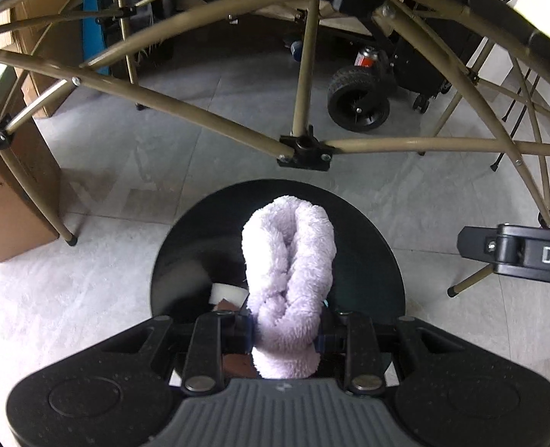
* **spatial distance the black bin at pixel (366, 257) to the wheeled cart at pixel (358, 98):** 55.7 cm
* **the wheeled cart at pixel (358, 98) distance to camera:** 68.2 cm
* **deeper of the black bin at pixel (366, 257) and the folded lilac fleece cloth at pixel (289, 277):** The black bin
* **depth of the point at (301, 320):** 10.8 cm
* **the folded lilac fleece cloth at pixel (289, 277) distance from the point at (41, 181):** 60.2 cm
